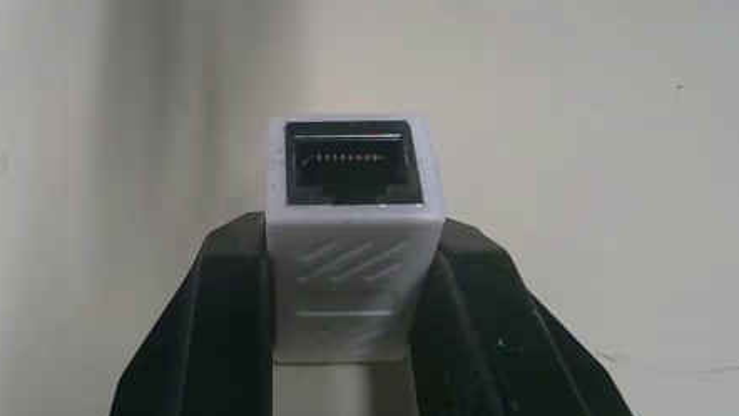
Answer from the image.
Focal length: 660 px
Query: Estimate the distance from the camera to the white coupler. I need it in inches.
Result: 3.1
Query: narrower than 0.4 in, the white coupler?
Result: no
